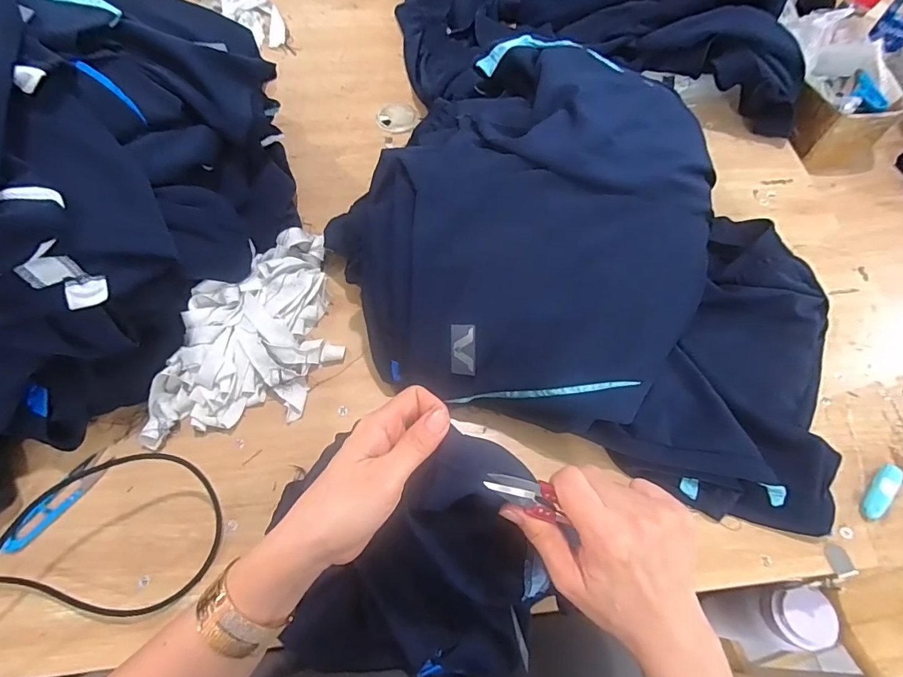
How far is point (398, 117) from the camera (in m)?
0.737
